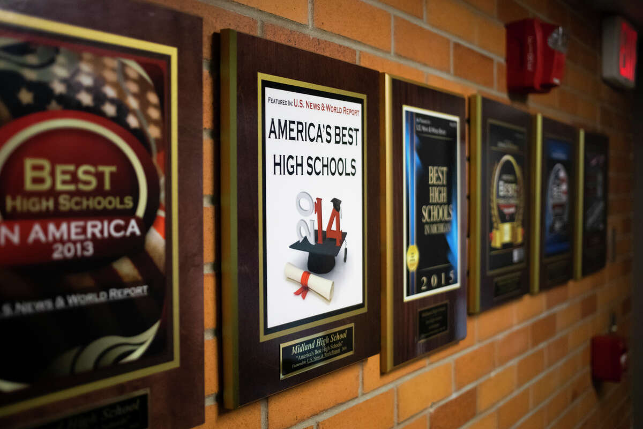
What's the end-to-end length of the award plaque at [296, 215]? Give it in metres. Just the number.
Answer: 0.370
